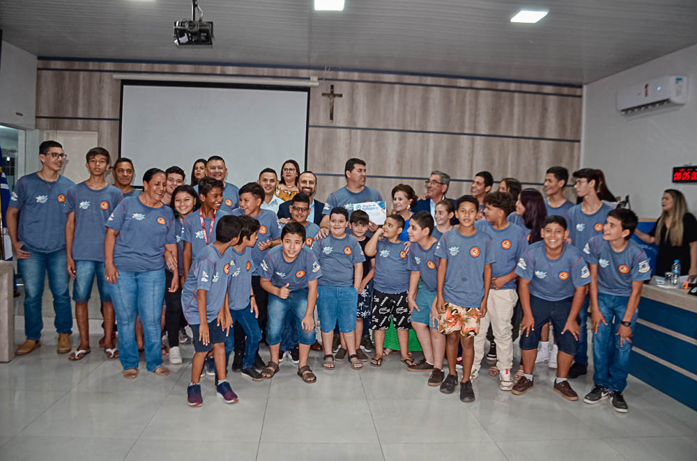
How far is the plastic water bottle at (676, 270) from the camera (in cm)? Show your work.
Edge pixels: (675, 259), (675, 284)
True size: about 19.2 cm
Size in the image = 284 - 259 = 25 px
Focal length: about 470 px
Depth = focal length * true size / size in the image = 470 * 19.2 / 25 = 361.0 cm
